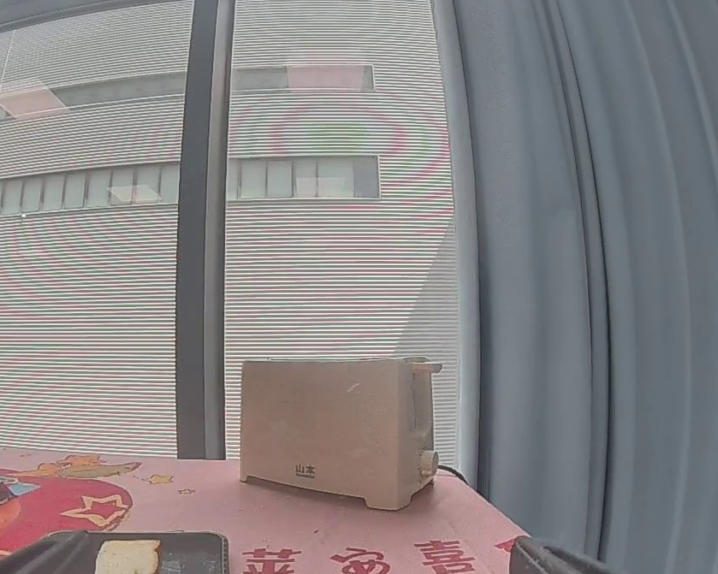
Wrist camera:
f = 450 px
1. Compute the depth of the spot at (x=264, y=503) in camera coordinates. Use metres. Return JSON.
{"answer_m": 0.452}
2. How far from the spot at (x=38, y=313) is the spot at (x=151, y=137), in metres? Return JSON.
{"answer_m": 0.548}
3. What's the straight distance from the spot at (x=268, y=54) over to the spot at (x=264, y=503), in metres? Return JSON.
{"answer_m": 1.080}
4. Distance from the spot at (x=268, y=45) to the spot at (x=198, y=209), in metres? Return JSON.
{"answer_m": 0.508}
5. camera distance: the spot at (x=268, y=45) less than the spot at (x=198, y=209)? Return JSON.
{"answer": false}
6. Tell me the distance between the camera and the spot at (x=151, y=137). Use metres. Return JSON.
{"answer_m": 1.069}
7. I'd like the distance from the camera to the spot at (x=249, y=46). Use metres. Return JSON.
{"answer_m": 1.099}
